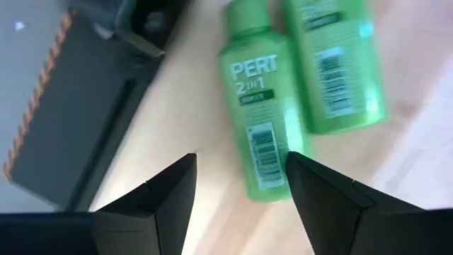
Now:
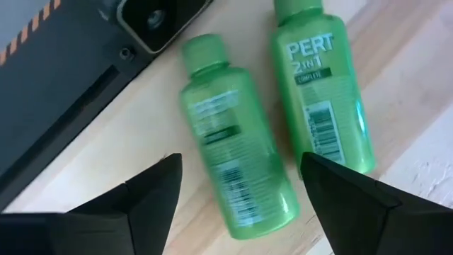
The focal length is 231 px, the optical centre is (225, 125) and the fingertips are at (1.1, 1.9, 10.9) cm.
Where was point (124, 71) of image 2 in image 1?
[143, 77]
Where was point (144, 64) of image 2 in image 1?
[155, 68]
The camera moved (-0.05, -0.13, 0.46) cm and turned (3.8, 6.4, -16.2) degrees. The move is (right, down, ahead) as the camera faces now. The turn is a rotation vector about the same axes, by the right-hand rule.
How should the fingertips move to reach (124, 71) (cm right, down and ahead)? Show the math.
Same point in image 1: (143, 77)
Lens distortion: small
Without the rotation = (143, 77) rotated by (-3.8, -6.4, 16.2) degrees = (130, 66)
Parallax in x = 130 - 124 = 6 px, too small to triangulate
Depth by eye ≈ 11.3 cm
Right of the camera = (x - centre x) * depth / focal length = (124 - 225) * 11.3 / 231 = -4.9 cm
Down from the camera = (y - centre y) * depth / focal length = (71 - 125) * 11.3 / 231 = -2.6 cm
Offset = (right, down, depth) - fingertips = (-4.9, -2.6, 11.3) - (1.1, 1.9, 10.9) = (-6.0, -4.5, 0.4) cm
Between the fingers? no
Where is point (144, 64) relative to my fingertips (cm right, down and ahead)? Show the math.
Same point in image 1: (155, 68)
Lens distortion: small
Without the rotation = (155, 68) rotated by (-3.8, -6.4, 16.2) degrees = (145, 61)
Parallax in y = 61 - 64 = -3 px, too small to triangulate
Depth by eye ≈ 11.5 cm
Right of the camera = (x - centre x) * depth / focal length = (144 - 225) * 11.5 / 231 = -4.0 cm
Down from the camera = (y - centre y) * depth / focal length = (64 - 125) * 11.5 / 231 = -3.0 cm
Offset = (right, down, depth) - fingertips = (-4.0, -3.0, 11.5) - (1.1, 1.9, 10.9) = (-5.1, -4.9, 0.6) cm
Between the fingers? no
